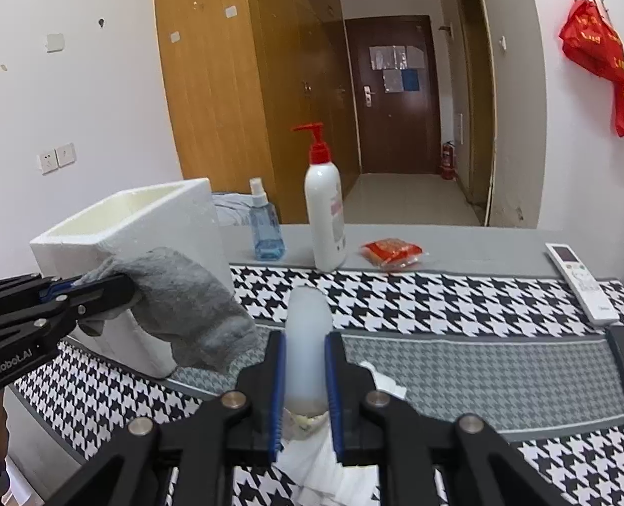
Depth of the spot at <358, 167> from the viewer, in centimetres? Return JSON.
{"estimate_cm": 376.2}
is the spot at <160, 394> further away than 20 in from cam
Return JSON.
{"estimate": false}
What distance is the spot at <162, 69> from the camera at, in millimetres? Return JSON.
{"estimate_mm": 1342}
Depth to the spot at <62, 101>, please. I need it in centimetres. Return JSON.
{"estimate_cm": 83.2}
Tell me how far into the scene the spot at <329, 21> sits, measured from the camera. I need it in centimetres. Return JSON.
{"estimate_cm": 243.2}
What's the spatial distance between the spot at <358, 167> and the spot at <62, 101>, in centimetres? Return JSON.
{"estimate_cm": 337.3}
